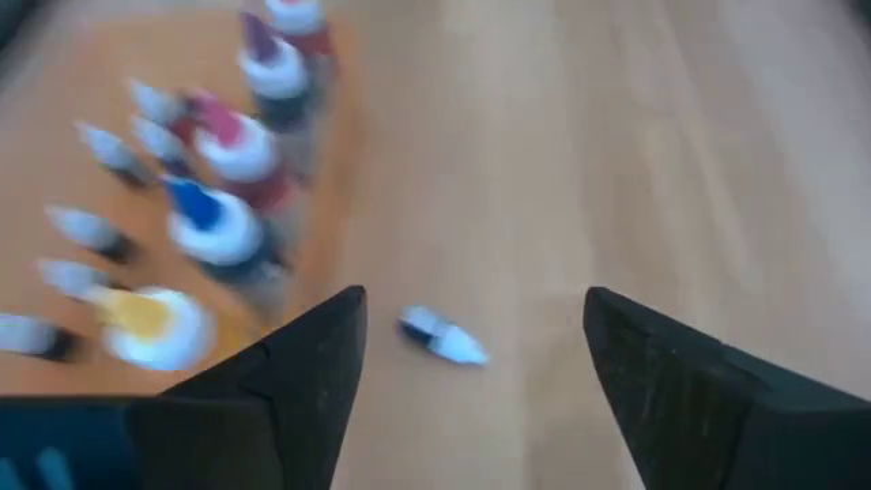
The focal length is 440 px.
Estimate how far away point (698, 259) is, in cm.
26.1
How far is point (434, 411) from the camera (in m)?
0.227
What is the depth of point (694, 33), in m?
0.357
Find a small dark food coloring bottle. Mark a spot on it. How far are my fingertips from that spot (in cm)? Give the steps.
Where the fingertips would meet: pixel (478, 320), depth: about 10.9 cm
Small dark food coloring bottle: pixel (31, 338), depth: about 22.5 cm
Ahead = object depth - fingertip depth = 22.5 - 10.9 = 11.6 cm
Right of the fingertips: about -21.8 cm
Down from the fingertips: about 3.0 cm
Distance = sqrt(ahead^2 + right^2 + down^2) = sqrt(11.6^2 + (-21.8)^2 + 3.0^2) = 24.9 cm
